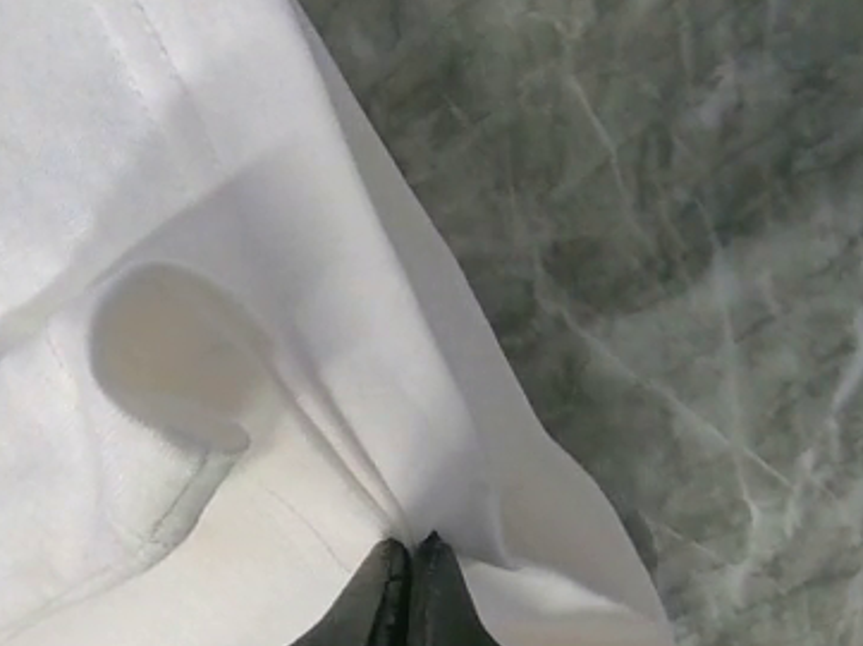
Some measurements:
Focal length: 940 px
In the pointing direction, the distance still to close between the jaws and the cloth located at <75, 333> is 4.2 cm.
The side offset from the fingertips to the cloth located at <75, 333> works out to 6.2 cm left.
